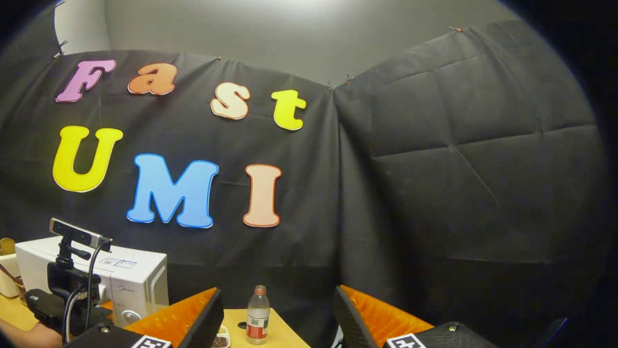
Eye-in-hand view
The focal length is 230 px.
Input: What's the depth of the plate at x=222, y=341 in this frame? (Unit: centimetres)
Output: roughly 39 cm
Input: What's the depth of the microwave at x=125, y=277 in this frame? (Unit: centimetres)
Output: roughly 28 cm
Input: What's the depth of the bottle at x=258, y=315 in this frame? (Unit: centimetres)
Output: roughly 44 cm
